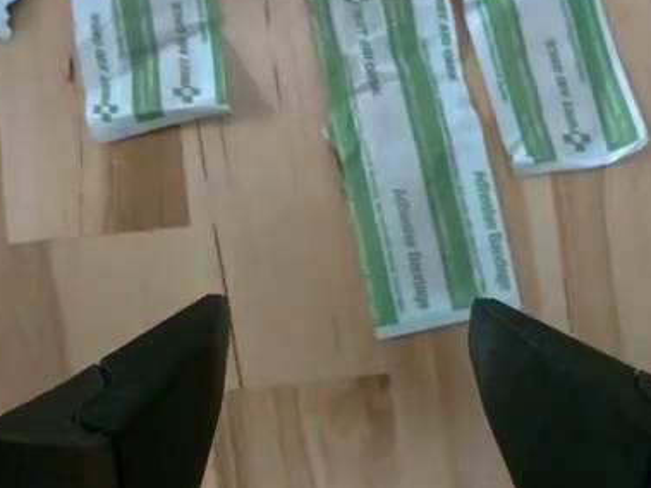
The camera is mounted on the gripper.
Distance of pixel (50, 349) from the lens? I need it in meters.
I'd say 0.128 m.

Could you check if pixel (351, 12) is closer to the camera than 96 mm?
No

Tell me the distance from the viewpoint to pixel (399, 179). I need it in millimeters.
Pixel (399, 179) sits about 131 mm away.

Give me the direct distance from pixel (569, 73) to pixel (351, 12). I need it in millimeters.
It's about 54 mm.

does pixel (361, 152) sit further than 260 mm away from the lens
No

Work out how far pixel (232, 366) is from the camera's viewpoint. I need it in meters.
I'd say 0.130 m.

